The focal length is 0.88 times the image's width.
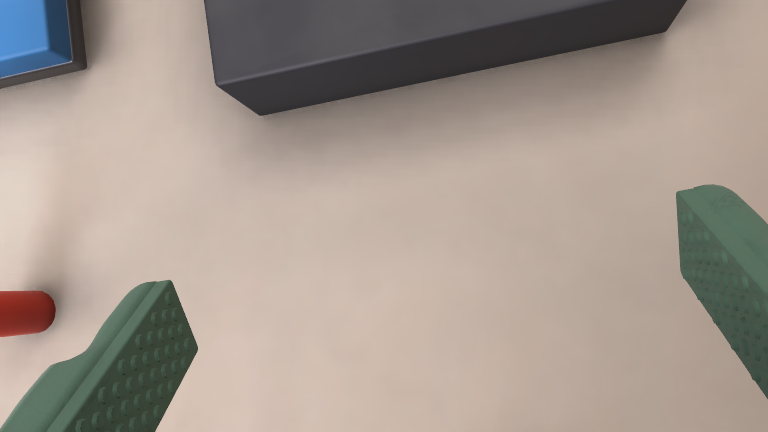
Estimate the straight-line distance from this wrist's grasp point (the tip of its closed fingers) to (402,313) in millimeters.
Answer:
142

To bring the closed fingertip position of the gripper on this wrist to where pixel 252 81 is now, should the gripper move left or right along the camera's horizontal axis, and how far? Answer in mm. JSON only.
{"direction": "left", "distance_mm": 58}

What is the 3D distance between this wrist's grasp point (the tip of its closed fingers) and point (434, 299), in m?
0.140

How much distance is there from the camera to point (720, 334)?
0.884 ft

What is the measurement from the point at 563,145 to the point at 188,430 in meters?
0.205

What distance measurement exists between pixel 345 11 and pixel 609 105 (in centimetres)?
11.7

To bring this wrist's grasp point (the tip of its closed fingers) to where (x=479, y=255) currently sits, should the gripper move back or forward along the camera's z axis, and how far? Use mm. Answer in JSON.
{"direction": "forward", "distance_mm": 136}

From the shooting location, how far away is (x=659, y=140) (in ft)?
0.919

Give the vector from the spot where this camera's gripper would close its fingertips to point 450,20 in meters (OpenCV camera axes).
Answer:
(0.016, -0.084, 0.096)

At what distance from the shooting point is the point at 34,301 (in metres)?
0.305

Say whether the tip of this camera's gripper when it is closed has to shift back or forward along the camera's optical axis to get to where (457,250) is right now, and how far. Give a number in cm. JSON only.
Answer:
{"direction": "forward", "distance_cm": 13.8}

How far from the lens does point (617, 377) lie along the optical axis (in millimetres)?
274

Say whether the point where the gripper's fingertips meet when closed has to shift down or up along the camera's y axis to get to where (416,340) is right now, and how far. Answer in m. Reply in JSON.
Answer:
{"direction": "down", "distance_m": 0.040}

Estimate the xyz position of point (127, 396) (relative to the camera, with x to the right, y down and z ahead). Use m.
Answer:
(-0.049, 0.034, 0.130)

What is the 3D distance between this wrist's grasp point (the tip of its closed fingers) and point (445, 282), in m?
0.139

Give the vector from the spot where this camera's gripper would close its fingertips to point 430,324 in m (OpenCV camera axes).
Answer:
(0.012, 0.033, 0.136)

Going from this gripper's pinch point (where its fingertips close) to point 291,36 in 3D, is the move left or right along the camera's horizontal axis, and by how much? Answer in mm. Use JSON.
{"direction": "left", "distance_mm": 43}

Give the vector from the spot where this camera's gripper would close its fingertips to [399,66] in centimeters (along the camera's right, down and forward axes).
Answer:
(-0.2, -7.3, 12.0)

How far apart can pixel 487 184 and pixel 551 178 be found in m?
0.027

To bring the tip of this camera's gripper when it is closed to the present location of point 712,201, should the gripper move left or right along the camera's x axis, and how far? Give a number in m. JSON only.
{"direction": "right", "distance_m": 0.055}
